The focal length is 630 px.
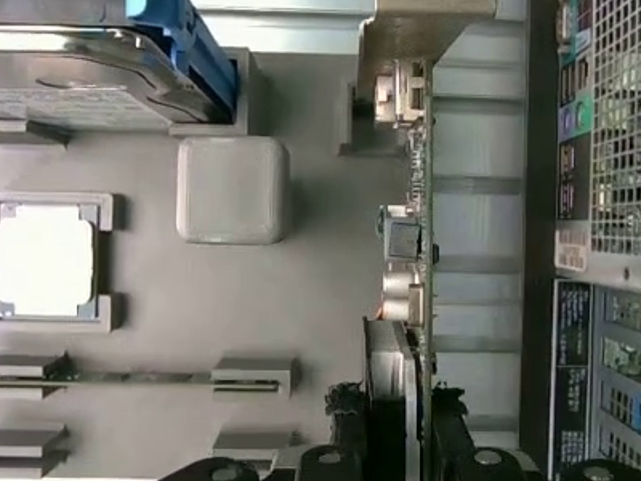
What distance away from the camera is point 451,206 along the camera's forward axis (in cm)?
30.2

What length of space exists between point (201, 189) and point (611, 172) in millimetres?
154

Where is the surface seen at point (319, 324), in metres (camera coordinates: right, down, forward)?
(0.000, 0.040, 0.302)

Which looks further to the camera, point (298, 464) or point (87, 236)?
point (87, 236)

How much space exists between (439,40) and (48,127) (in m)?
0.218

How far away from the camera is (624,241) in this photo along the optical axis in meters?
0.217

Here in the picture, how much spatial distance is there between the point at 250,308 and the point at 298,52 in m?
0.126

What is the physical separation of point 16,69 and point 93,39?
3.8cm

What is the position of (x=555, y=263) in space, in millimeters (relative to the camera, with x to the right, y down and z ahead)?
(109, 11, 286)

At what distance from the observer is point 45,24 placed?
0.514ft

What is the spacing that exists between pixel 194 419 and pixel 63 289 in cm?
8.5

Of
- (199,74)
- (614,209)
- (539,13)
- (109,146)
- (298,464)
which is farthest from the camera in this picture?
(109,146)

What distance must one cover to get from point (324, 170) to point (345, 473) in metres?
0.210

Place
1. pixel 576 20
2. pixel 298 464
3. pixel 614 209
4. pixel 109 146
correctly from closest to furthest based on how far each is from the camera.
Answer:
pixel 298 464, pixel 614 209, pixel 576 20, pixel 109 146

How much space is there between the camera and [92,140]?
1.002 ft

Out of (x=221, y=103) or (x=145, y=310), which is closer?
(x=221, y=103)

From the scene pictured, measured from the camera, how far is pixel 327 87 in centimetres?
30.0

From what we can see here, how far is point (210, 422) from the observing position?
11.92 inches

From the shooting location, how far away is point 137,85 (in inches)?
7.73

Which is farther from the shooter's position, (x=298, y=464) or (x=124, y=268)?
(x=124, y=268)

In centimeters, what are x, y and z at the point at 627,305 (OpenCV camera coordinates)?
(11.0, 2.3, 21.9)

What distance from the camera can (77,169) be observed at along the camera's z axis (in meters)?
0.306

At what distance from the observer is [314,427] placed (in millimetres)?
300
